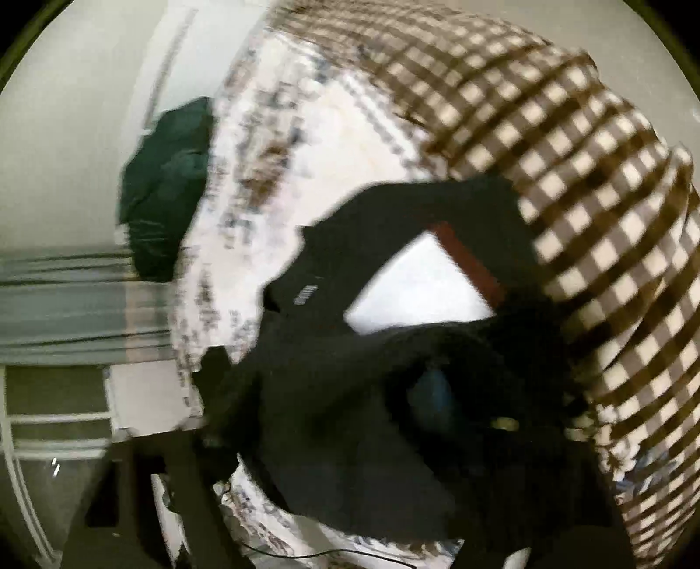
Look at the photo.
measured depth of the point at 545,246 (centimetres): 14.8
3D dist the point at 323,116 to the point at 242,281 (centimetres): 35.5
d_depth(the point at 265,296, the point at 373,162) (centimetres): 16.0
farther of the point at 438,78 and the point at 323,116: point at 323,116
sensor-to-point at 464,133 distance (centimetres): 18.2
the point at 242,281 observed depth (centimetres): 52.9
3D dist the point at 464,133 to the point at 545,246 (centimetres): 11.2
